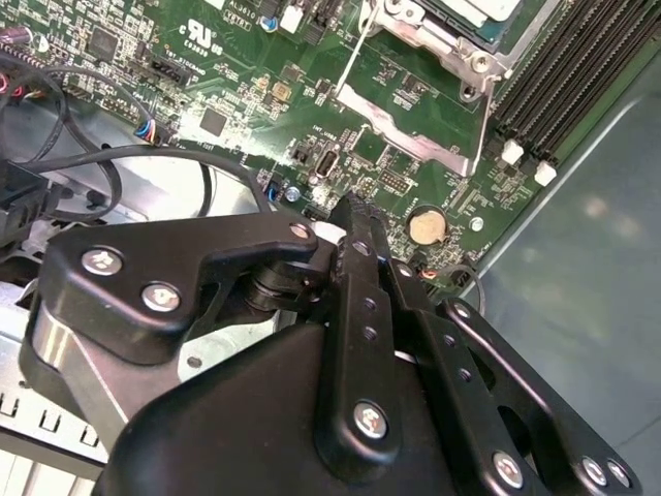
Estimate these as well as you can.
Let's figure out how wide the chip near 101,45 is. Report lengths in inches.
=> 0.5 in
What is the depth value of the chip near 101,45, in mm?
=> 187 mm
